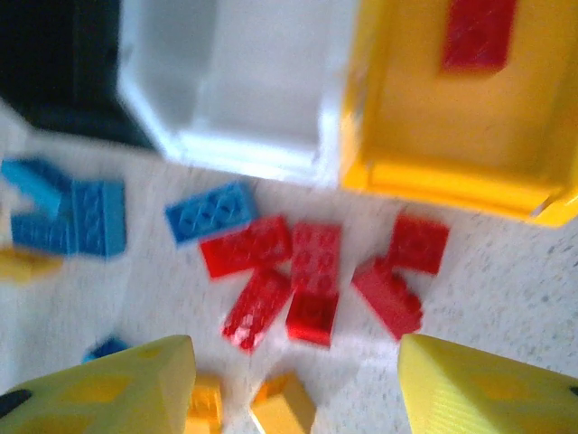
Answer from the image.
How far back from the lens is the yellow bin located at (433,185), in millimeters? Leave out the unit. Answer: 192
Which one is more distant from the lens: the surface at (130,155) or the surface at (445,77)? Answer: surface at (130,155)
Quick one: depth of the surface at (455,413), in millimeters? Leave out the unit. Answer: 63
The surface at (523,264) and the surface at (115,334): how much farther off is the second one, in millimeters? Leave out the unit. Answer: 106
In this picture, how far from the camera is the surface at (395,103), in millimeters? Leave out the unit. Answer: 221
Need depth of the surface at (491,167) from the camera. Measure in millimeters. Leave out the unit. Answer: 214
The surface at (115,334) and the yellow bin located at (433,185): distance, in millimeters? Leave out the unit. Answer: 304
